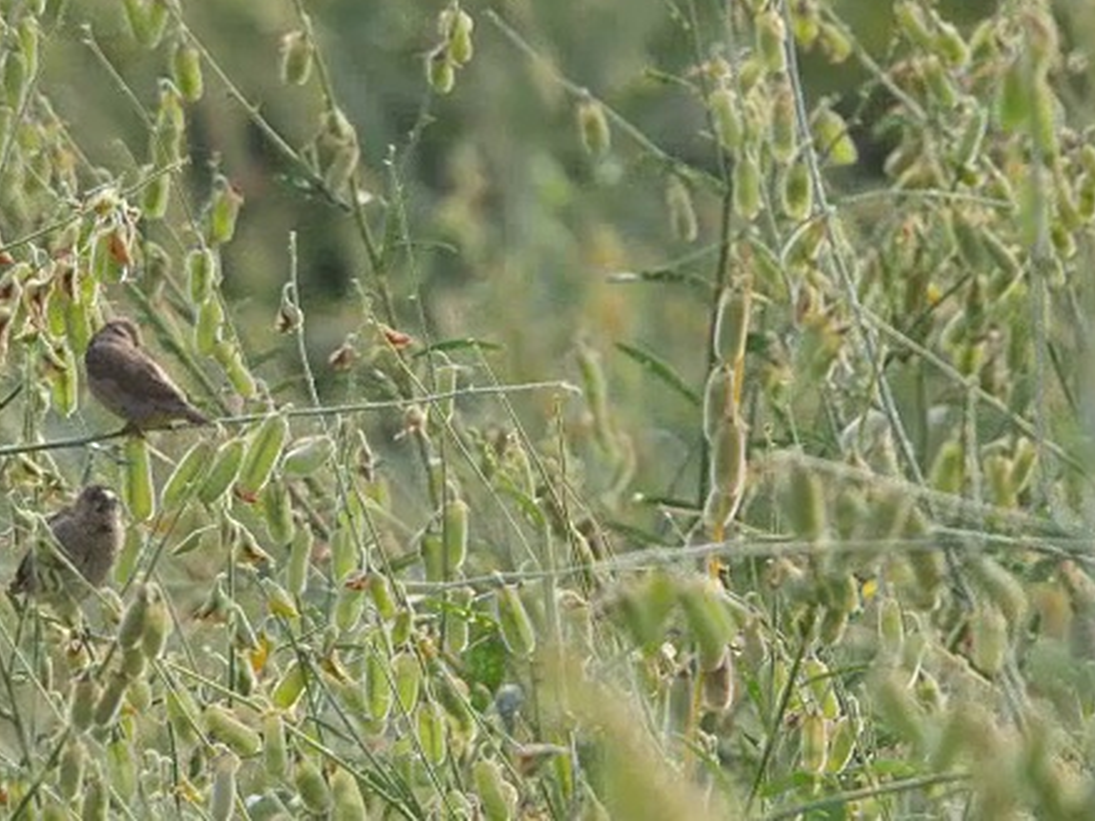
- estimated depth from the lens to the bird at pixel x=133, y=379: 3.11 m
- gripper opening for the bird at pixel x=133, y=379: 0.05 m
